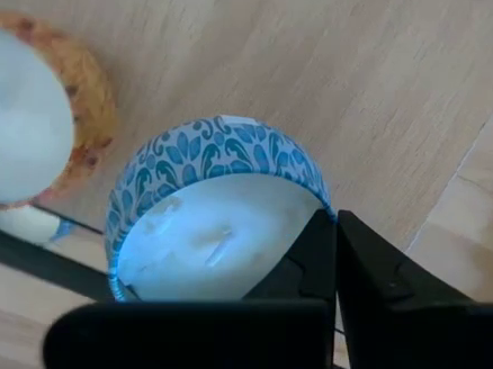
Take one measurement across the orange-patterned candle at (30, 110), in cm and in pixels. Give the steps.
Real size: about 5.6 cm
Opposite edges: (30, 17), (30, 203)
Apparent size = 203 - 17 = 186 px
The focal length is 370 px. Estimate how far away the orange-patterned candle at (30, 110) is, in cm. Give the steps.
Depth = focal length * real size / apparent size = 370 * 5.6 / 186 = 11.1 cm
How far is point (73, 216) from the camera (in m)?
0.152
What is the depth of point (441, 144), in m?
0.154
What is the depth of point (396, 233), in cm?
16.3
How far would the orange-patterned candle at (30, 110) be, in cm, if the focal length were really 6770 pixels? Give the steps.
Depth = focal length * real size / apparent size = 6770 * 5.6 / 186 = 203.8 cm
